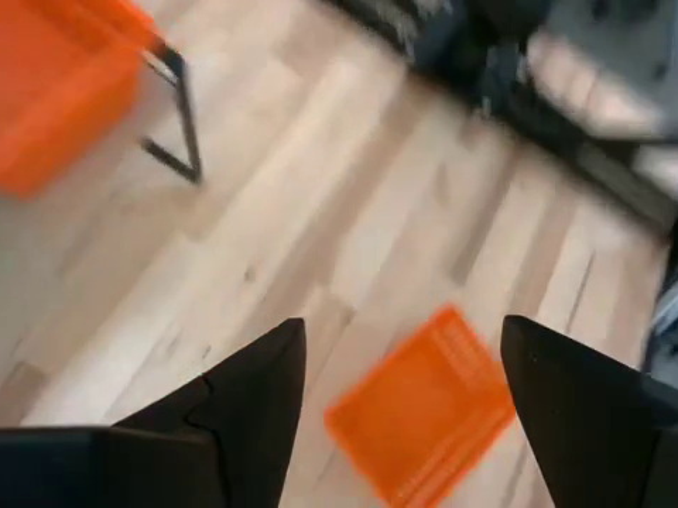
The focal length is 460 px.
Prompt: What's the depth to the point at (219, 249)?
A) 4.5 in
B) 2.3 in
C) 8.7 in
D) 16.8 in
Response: D)

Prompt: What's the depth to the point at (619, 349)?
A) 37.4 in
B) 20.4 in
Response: B)

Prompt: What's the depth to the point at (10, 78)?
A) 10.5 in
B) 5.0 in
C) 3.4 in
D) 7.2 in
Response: A)

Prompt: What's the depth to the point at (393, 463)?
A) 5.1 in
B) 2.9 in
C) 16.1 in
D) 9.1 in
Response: C)

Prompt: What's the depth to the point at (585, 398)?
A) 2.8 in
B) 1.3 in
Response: A)

